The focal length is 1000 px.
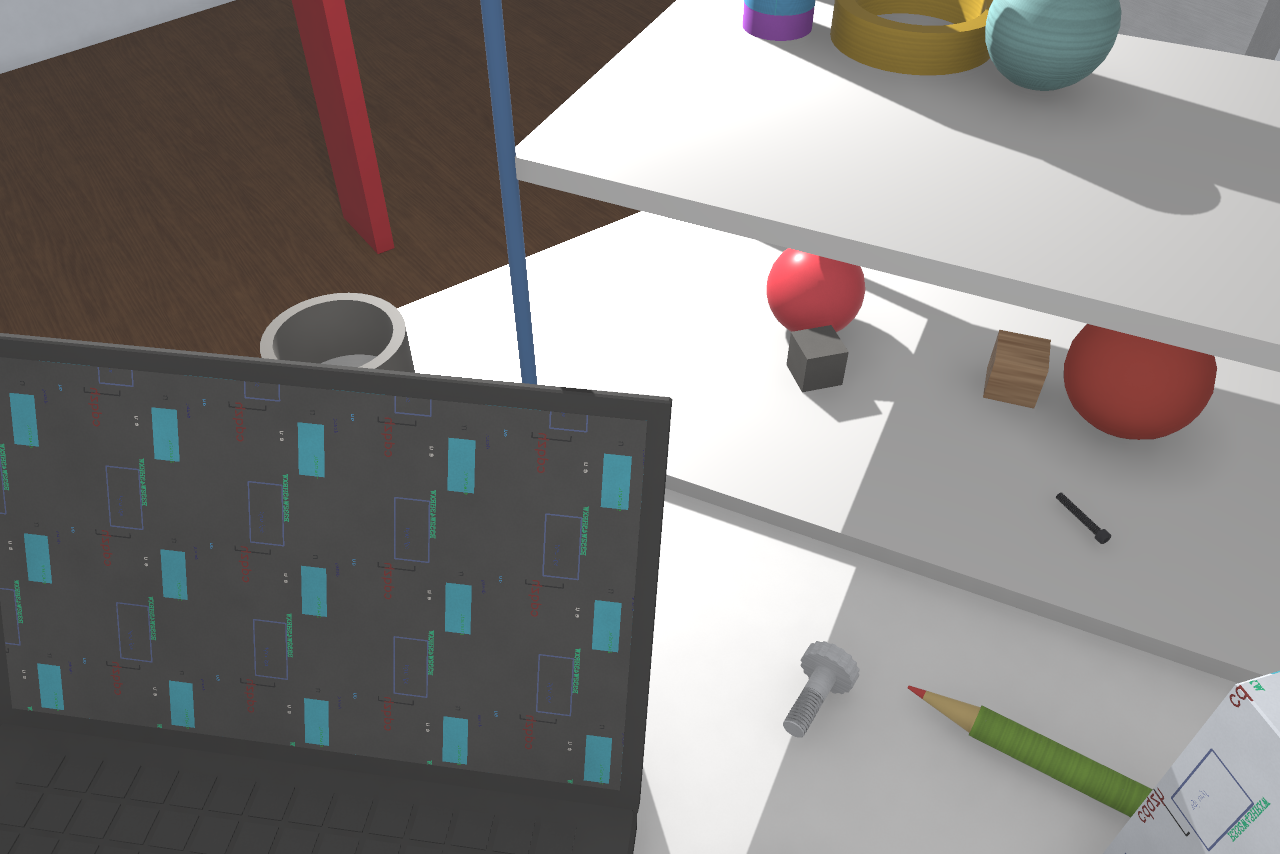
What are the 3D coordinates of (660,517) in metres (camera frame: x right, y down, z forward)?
(0.009, 0.038, 0.420)

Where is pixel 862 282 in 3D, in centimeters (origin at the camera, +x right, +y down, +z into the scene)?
(14.9, -9.7, 66.8)

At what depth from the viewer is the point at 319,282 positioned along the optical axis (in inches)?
89.24

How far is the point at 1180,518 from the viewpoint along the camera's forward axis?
583 millimetres

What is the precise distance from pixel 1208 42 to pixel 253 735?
2178 mm

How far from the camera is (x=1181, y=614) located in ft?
1.75

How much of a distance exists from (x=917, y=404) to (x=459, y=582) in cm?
34.6

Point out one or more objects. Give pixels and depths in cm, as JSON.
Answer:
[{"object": "ball", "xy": [814, 291], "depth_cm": 65.3}, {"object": "bolt", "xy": [1098, 532], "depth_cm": 56.6}]

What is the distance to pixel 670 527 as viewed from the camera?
594mm

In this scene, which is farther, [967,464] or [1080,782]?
[967,464]

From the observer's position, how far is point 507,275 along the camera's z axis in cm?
77.3

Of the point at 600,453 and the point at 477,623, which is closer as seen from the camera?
the point at 600,453

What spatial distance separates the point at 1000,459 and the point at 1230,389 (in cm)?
18.1

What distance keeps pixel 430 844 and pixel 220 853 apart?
0.303 ft

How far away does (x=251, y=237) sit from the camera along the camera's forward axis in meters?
2.40

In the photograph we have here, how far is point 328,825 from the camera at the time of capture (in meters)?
0.45

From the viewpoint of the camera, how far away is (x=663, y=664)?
0.53 m
